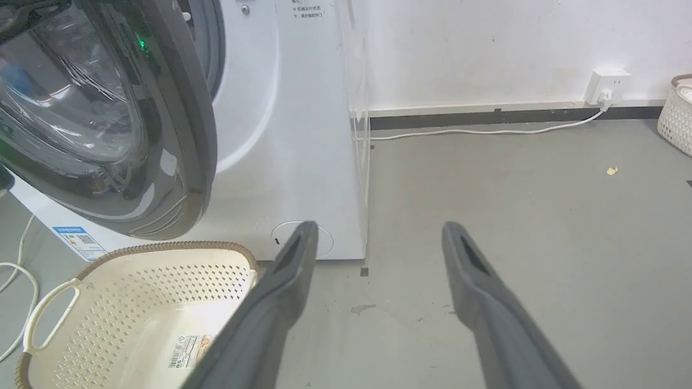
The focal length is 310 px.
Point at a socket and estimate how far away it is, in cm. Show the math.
Location: (609, 79)
Edge pixels: (589, 81), (623, 92)
Apparent span = sqrt((623 - 589)**2 + (92 - 81)**2) = 36 px
Real span ~ 10.6 cm
Depth = focal length * real span / apparent span = 310 * 10.6 / 36 = 91.3 cm
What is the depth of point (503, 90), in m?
0.918
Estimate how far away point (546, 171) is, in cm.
81.6
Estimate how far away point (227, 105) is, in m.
0.412
